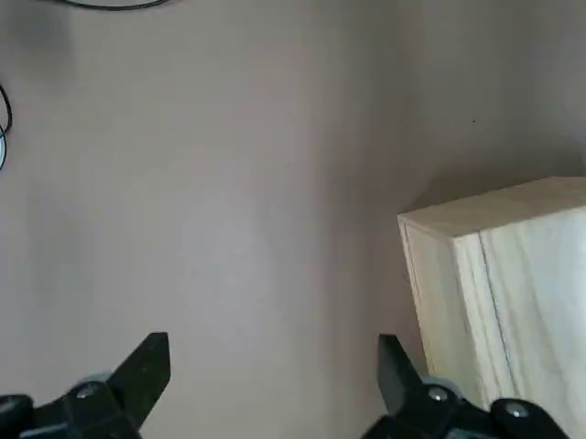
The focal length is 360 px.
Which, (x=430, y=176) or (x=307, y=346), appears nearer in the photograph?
(x=430, y=176)

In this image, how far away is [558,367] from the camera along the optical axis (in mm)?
386

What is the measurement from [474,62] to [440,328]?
0.406 m

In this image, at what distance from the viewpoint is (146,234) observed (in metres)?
0.582

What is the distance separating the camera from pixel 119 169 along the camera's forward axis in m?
0.568

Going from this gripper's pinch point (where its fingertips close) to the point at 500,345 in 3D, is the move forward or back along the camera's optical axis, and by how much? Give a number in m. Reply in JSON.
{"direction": "forward", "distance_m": 0.225}

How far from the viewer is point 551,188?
486 mm

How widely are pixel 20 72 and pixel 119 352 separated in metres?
0.478

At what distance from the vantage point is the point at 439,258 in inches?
16.66

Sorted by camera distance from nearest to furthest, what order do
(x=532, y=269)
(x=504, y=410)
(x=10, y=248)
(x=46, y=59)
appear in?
(x=504, y=410), (x=532, y=269), (x=46, y=59), (x=10, y=248)

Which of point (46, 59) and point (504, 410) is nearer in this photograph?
point (504, 410)

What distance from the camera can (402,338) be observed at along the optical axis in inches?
23.85

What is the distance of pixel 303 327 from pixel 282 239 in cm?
15.7

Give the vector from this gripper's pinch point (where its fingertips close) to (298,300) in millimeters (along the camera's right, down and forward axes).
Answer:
(16, 77, 441)

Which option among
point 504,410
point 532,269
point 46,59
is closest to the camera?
point 504,410

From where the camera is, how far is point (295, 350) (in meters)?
0.609

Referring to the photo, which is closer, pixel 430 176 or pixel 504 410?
pixel 504 410

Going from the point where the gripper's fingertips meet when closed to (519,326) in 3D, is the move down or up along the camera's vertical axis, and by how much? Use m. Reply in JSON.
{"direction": "down", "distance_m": 0.060}

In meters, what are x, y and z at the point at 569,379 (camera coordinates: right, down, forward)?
(0.303, 0.170, 0.388)

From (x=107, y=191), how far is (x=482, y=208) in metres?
0.562

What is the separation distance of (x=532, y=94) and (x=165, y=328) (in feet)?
2.321

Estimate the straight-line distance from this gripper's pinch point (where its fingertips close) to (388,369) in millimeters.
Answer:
53

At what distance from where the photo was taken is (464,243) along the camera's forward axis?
0.369 metres

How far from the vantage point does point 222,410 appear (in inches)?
24.58

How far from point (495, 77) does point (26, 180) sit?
0.765m

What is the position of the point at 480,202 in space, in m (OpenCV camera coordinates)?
(0.267, -0.032, 0.507)

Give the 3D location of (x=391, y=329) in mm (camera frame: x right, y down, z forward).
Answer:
(165, 179, 603)
